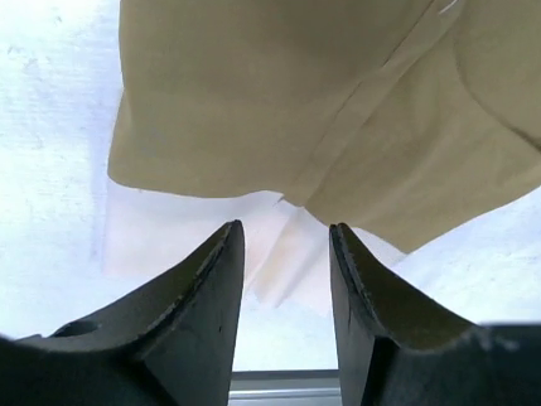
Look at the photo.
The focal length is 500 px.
[INFO] nearer the camera, the underwear at 383,28 or the spot at 122,329: spot at 122,329
[INFO] nearer the camera, the spot at 138,116 or the spot at 537,313: spot at 138,116
[INFO] nearer the camera, the spot at 471,35 or the spot at 360,188: spot at 471,35
[INFO] nearer the camera, the spot at 170,63 or the spot at 61,394: spot at 61,394
[INFO] the underwear at 383,28 ↔ the spot at 471,35 distance (centimetres): 3
[INFO] the spot at 360,188 → the spot at 537,313 length (centimetres): 20
